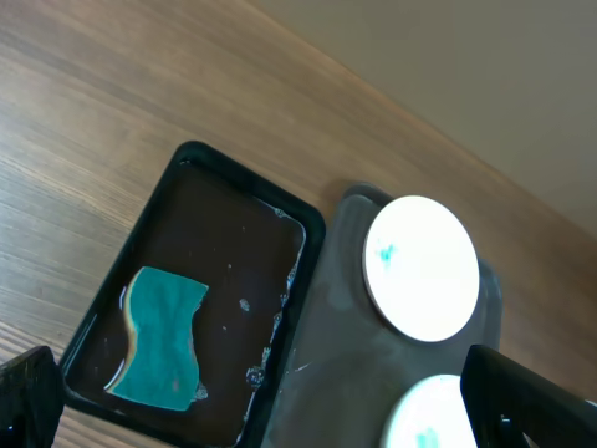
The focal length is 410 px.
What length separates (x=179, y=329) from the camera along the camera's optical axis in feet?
1.204

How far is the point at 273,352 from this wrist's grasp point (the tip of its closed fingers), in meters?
0.338

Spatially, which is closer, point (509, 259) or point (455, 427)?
point (455, 427)

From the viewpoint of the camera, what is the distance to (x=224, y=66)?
1.656ft

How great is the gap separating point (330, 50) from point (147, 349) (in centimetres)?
47.9

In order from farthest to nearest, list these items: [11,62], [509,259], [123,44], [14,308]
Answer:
[509,259], [123,44], [11,62], [14,308]

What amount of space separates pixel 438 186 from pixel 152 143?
0.426 metres

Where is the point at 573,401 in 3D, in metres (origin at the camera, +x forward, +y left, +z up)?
(0.070, -0.045, -0.029)

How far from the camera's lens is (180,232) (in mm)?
408

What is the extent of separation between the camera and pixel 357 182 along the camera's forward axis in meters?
0.549

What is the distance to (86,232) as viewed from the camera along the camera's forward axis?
365mm

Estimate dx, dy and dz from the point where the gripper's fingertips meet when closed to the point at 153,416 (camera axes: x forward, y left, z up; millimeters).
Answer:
(249, 118, -136)

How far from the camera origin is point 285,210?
0.474m

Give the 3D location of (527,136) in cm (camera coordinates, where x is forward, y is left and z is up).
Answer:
(64.4, -34.7, 13.4)

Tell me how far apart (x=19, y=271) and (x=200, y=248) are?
0.165 meters

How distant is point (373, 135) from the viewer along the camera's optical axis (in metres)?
0.598

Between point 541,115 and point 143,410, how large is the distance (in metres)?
0.636

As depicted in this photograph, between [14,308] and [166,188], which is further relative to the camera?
[166,188]

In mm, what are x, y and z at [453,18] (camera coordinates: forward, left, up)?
(519, -191, 257)

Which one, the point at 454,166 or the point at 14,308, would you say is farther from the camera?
the point at 454,166

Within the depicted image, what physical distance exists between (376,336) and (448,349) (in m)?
0.117

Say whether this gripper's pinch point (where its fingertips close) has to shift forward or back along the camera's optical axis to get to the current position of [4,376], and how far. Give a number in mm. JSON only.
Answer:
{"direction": "back", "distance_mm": 22}

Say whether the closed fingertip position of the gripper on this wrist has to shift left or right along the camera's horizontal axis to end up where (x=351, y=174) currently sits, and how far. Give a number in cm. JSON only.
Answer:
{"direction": "right", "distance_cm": 7.9}

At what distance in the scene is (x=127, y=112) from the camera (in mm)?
421

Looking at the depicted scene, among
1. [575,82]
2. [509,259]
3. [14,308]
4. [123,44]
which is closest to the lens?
[14,308]

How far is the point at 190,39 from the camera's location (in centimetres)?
49.1

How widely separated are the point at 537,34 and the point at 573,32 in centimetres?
3.6
